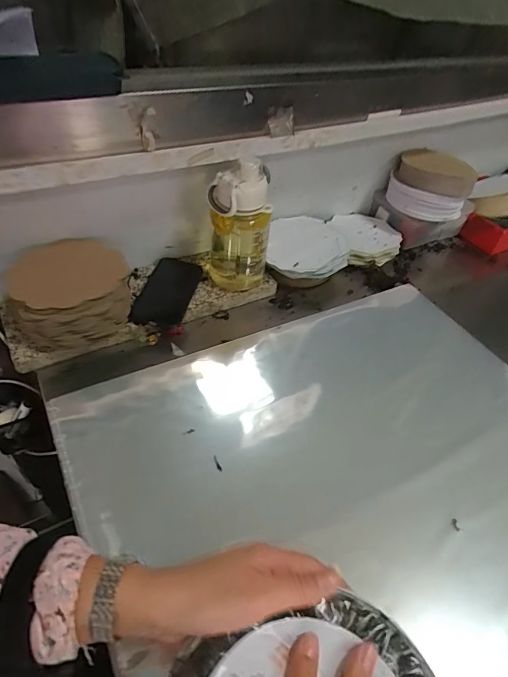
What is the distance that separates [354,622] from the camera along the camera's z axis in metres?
0.31

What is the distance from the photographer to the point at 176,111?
51.4cm

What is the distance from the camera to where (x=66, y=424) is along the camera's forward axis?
54.4 centimetres

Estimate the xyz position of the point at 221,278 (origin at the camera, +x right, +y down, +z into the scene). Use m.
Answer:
(-0.054, -0.099, 0.673)

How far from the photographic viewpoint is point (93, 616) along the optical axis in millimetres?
277

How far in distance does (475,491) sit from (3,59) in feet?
2.31

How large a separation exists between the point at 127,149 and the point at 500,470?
2.007 feet

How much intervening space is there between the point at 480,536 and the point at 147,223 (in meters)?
0.61

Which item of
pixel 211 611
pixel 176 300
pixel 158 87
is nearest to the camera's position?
pixel 211 611

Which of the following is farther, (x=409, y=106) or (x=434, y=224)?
(x=434, y=224)

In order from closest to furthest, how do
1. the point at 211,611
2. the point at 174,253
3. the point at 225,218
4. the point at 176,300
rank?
1. the point at 211,611
2. the point at 225,218
3. the point at 174,253
4. the point at 176,300

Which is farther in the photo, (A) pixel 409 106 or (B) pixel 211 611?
(A) pixel 409 106

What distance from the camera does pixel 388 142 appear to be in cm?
77.7

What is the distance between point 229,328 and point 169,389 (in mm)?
150

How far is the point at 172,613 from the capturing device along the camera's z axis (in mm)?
278

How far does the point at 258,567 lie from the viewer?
0.30 meters

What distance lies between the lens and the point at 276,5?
0.69m

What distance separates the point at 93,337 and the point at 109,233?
17.1 centimetres

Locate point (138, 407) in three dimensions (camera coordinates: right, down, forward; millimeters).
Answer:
(-162, 97, 571)

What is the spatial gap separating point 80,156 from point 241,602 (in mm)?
483

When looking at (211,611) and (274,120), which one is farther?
(274,120)

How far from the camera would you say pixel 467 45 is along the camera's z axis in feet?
2.90

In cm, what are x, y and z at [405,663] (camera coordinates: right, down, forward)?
(10.9, 23.3, 29.0)
